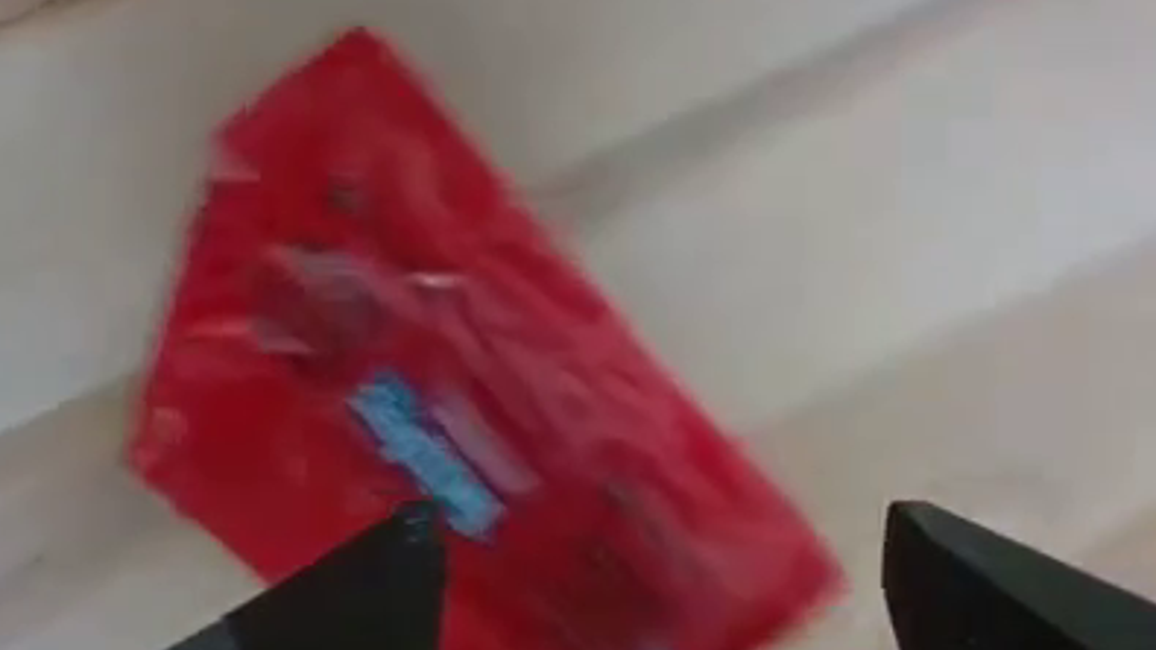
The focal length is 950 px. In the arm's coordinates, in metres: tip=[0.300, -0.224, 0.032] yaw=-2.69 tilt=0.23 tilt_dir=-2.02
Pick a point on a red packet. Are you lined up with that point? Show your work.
Red packet: at (402, 361)
Going straight down, the gripper lands at: (614, 464)
Error right in the image: about -0.030 m
Error up in the image: about 0.017 m
Image right, in the arm's axes = (cos(yaw), sin(yaw)) = (cos(-2.69), sin(-2.69)) = (-0.900, -0.436)
Image up, in the arm's axes = (-sin(yaw), cos(yaw)) = (0.436, -0.900)
Move = error right * image right + error up * image up = -0.030 * (-0.900, -0.436) + 0.017 * (0.436, -0.900) = (0.034, -0.002) m
Target = tip + move = (0.300, -0.224) + (0.034, -0.002) = (0.334, -0.226) m
Distance to move = sqrt(0.034^2 + (-0.002)^2) = 0.034 m
Lined up (within 0.02 m)? 0.034 >= 0.02, so no
